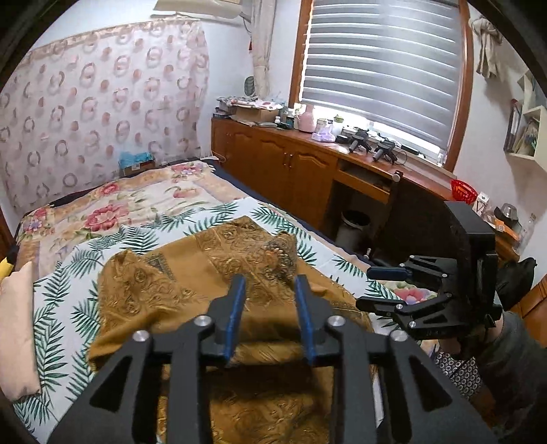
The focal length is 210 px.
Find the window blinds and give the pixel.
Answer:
(379, 68)

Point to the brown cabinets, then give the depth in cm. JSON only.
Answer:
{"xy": [290, 170], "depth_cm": 151.2}

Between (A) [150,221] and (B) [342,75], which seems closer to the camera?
(A) [150,221]

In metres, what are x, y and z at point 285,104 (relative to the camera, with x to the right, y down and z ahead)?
(0.132, -1.174, 1.766)

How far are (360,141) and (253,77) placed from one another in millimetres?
1434

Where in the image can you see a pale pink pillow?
(16, 327)

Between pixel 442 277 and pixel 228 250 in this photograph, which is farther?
pixel 228 250

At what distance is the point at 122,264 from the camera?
24.4cm

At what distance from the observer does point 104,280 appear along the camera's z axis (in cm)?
23.1

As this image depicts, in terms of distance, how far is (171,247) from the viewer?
33.6 centimetres

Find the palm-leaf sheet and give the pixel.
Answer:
(57, 321)

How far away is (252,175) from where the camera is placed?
6.105 ft

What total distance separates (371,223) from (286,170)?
0.782 meters

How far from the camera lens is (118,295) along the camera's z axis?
0.212 metres

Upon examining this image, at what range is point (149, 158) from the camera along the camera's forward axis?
5.267 ft

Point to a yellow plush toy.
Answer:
[8,264]

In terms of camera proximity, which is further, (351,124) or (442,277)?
(351,124)

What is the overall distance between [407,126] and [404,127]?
0.024 metres

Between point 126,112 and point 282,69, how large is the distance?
1.512m

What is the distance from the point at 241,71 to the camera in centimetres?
187.3

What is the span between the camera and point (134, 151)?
1.571 metres

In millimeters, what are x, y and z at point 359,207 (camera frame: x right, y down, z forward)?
(711, -156, 1601)
